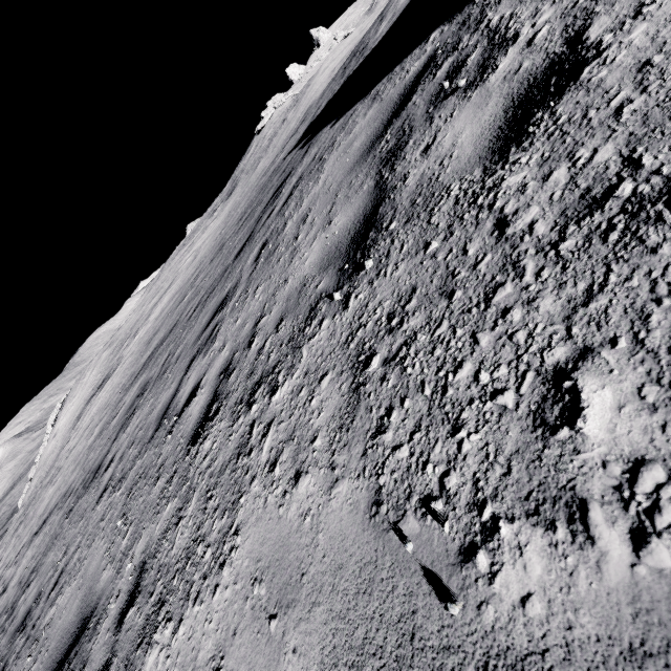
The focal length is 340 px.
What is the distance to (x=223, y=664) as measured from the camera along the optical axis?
1347mm

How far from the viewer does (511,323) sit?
3.49 feet

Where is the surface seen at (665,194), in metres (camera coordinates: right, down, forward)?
(0.87, -0.37, 0.89)

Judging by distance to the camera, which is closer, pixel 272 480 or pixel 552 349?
pixel 552 349

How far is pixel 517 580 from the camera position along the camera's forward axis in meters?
0.74

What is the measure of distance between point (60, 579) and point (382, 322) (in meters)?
6.50

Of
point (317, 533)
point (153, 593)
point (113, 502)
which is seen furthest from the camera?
point (113, 502)

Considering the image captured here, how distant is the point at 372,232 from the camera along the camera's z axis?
87.7 inches

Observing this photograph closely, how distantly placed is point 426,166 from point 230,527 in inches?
94.3

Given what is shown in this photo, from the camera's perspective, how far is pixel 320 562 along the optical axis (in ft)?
3.96

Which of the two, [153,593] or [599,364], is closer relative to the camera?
[599,364]

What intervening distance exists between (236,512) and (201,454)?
3.48 feet

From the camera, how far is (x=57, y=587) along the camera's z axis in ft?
15.8

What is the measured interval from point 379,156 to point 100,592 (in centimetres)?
470

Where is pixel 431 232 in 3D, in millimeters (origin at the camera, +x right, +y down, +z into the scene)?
(479, -516, 1675)

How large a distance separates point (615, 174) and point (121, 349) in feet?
91.7

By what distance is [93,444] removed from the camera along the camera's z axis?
34.6 ft

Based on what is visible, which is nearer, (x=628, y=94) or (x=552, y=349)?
(x=552, y=349)

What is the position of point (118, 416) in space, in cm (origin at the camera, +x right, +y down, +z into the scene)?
(-592, 222, 917)

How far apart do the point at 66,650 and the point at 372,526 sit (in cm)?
396

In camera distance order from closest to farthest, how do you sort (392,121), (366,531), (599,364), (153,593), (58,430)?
(599,364)
(366,531)
(153,593)
(392,121)
(58,430)

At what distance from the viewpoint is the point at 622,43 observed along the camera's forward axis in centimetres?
127

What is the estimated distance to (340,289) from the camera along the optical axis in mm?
2191
